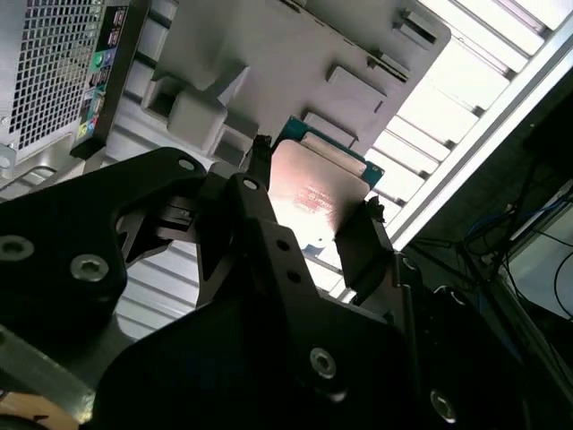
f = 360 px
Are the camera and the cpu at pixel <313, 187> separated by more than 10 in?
no

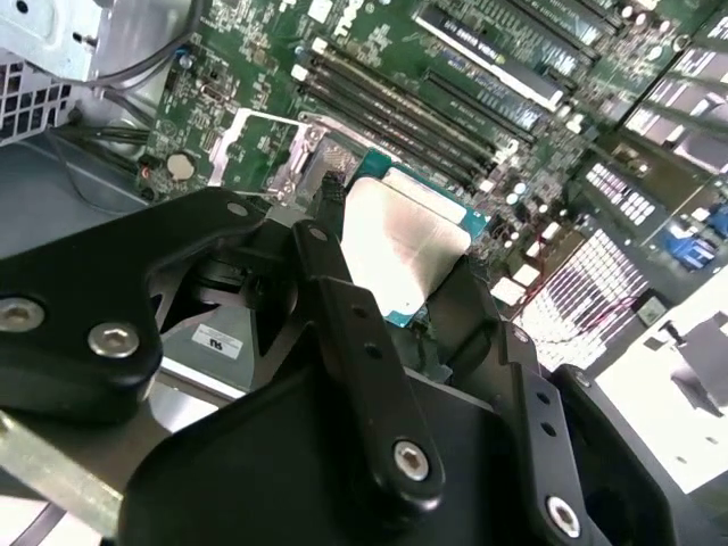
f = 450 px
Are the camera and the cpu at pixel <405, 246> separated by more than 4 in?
yes

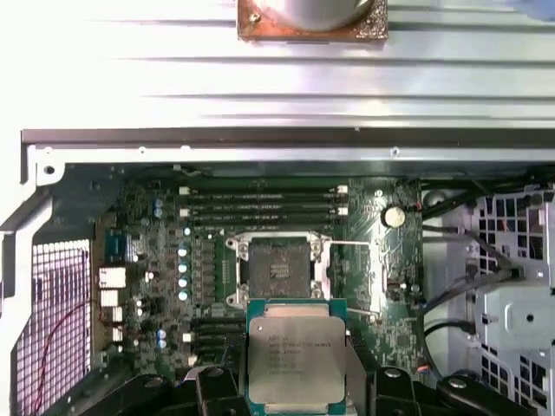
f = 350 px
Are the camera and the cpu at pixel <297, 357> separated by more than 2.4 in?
yes

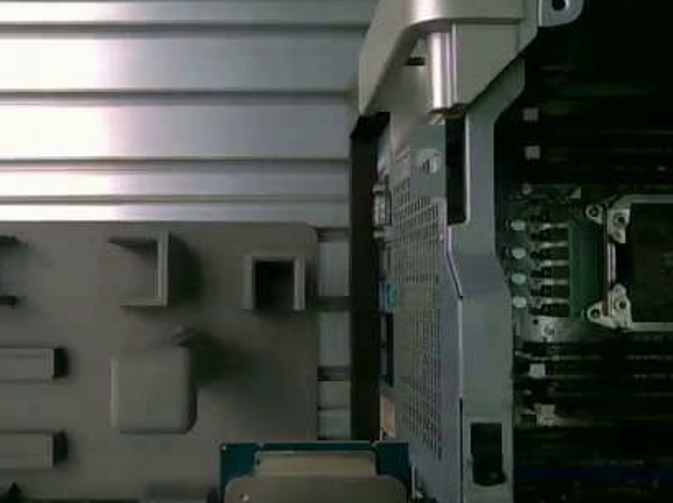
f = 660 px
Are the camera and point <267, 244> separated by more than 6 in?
yes

